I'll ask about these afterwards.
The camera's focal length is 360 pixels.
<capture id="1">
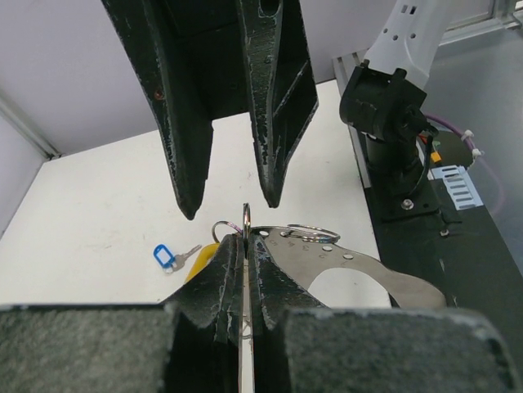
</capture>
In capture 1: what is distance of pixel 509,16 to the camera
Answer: 0.642 m
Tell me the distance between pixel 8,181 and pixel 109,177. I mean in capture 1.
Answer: 0.266 m
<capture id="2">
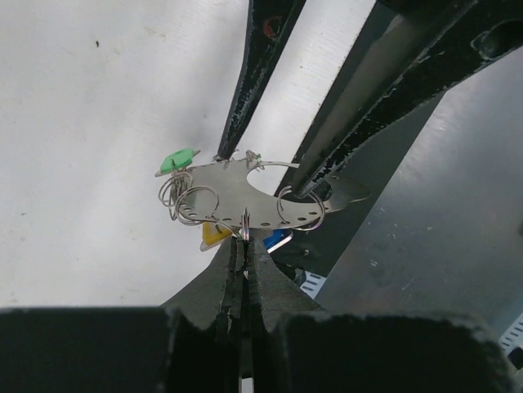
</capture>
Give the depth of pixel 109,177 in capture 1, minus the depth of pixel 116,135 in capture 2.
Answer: 0.308 m
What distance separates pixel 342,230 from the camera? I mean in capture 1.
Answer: 0.465 m
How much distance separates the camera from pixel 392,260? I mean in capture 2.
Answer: 0.506 m
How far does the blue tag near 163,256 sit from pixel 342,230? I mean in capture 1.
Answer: 0.262 m
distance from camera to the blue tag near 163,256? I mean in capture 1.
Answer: 0.524 m
